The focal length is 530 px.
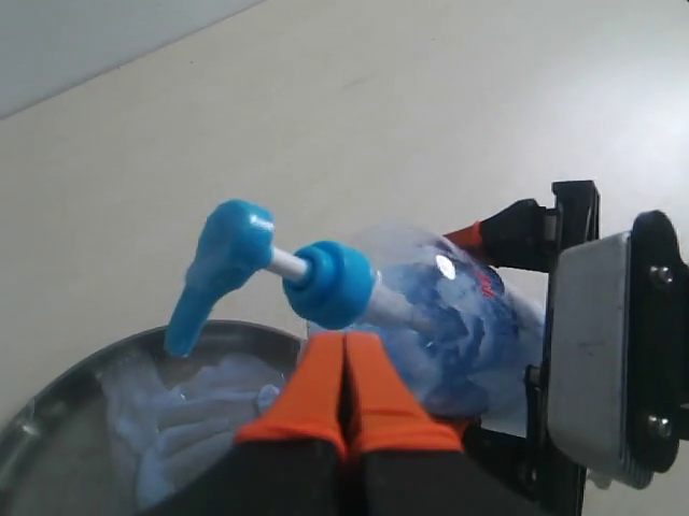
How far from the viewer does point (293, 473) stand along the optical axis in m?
0.07

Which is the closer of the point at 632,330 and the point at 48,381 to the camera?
the point at 632,330

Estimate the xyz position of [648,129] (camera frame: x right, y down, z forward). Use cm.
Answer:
(30.5, -10.4, 53.4)

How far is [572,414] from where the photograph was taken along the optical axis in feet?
0.53

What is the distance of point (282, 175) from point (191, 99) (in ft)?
0.38

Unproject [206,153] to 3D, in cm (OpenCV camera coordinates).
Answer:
(-11.6, -6.9, 45.0)

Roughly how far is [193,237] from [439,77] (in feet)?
0.97

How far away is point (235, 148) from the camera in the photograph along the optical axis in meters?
0.46

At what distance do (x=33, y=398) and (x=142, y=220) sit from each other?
5.59 inches

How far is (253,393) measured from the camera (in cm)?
34.8

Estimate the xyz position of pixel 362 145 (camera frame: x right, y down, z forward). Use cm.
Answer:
(1.8, -8.0, 47.6)

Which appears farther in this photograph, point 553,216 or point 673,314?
point 553,216

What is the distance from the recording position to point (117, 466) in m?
0.32

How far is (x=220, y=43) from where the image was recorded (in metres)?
0.52

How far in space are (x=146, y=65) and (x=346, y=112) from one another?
188 millimetres

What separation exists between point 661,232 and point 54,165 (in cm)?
41.9

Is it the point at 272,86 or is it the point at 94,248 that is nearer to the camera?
the point at 94,248

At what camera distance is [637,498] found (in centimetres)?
35.2

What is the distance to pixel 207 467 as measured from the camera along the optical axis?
32.4 centimetres

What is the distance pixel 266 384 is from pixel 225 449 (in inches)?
1.81

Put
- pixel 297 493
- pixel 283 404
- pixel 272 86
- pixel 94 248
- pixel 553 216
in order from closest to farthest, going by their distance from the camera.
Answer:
pixel 297 493
pixel 283 404
pixel 553 216
pixel 94 248
pixel 272 86

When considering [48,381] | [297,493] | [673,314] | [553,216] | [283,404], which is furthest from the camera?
[48,381]

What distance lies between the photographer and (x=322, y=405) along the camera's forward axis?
3.34 inches
